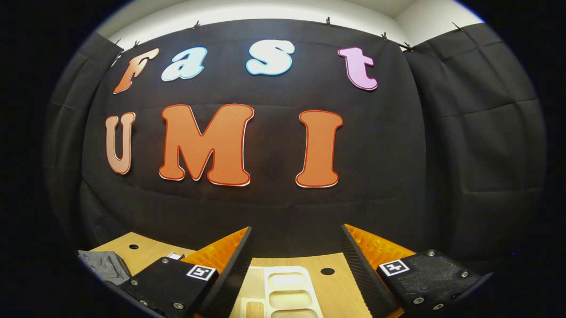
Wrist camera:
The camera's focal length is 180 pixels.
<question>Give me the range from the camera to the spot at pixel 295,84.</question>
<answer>The camera is 56.6 cm from the spot at pixel 295,84.</answer>
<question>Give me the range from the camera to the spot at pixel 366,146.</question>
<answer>The camera is 59.4 cm from the spot at pixel 366,146.</answer>
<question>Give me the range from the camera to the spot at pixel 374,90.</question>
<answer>The camera is 60.1 cm from the spot at pixel 374,90.</answer>
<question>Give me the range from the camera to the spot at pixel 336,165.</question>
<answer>The camera is 58.2 cm from the spot at pixel 336,165.</answer>
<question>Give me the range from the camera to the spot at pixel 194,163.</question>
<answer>The camera is 53.3 cm from the spot at pixel 194,163.</answer>
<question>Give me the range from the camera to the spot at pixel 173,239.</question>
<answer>The camera is 57.2 cm from the spot at pixel 173,239.</answer>
